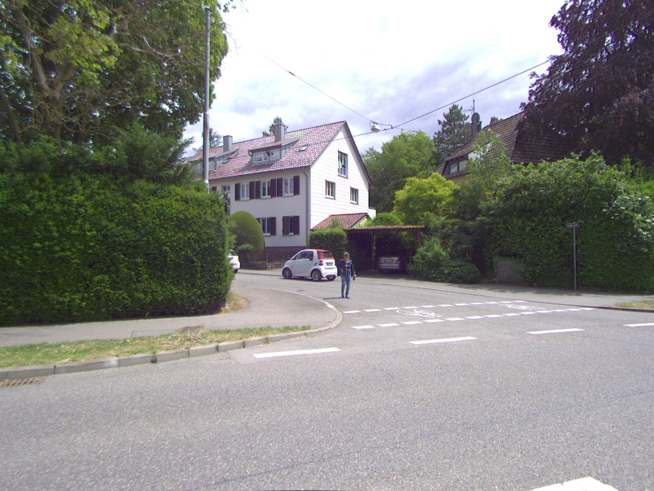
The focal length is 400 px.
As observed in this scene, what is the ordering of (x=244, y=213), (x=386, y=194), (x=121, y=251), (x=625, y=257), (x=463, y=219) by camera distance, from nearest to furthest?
(x=121, y=251), (x=625, y=257), (x=463, y=219), (x=244, y=213), (x=386, y=194)

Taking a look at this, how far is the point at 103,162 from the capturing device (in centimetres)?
974

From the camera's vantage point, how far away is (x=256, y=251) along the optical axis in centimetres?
2783

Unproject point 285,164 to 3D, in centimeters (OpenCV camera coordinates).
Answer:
(-312, -583, 3002)

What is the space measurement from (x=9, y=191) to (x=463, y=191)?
69.1 ft

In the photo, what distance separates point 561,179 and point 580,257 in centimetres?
361

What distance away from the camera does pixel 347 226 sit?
23339 millimetres

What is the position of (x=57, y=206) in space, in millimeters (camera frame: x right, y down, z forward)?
(-5947, -836, 8564)

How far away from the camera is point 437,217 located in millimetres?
22233

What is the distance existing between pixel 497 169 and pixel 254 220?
15.6 metres

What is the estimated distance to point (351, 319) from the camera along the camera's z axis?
9.69 metres

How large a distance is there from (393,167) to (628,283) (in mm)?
41941

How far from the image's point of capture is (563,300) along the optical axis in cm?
1403

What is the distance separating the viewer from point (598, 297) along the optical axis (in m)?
14.7

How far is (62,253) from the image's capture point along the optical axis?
8.56 meters

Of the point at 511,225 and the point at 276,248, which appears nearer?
the point at 511,225

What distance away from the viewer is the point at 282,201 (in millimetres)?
30640

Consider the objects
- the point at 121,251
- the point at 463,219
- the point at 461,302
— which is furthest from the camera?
the point at 463,219

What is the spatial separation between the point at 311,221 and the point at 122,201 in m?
20.9

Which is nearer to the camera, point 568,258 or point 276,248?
point 568,258

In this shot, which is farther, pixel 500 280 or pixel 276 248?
pixel 276 248

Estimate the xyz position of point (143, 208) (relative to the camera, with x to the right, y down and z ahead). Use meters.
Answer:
(-4.39, -0.84, 9.39)

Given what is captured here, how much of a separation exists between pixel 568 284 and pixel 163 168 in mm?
17249
